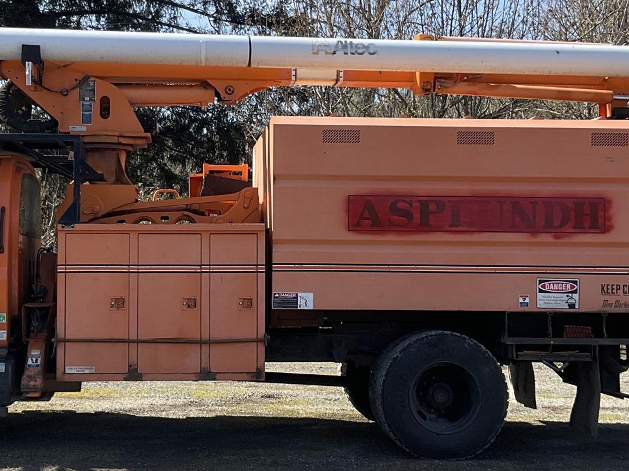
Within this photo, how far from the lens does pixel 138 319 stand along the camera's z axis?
24.8ft

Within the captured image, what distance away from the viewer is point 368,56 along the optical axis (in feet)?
26.7

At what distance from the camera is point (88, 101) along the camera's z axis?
8.05 metres

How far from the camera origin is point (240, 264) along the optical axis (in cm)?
764

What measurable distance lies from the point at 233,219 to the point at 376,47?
1887 millimetres

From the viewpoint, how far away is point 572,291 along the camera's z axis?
7782 millimetres

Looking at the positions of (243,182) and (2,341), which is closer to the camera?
(2,341)

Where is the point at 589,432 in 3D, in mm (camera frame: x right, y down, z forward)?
(2299, 1654, 8291)

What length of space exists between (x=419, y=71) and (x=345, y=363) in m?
2.67

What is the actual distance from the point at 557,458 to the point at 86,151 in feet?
15.4

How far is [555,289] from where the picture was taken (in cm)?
778

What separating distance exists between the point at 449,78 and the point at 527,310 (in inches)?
86.1

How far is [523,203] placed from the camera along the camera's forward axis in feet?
25.3

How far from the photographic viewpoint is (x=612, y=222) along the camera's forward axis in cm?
776

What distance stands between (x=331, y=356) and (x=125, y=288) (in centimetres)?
182

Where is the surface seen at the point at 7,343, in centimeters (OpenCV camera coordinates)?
(-248, 87, 760)

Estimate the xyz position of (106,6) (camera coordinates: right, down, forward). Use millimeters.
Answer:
(-3745, -4121, 17036)

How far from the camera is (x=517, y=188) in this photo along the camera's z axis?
7700mm

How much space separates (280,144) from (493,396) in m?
2.60
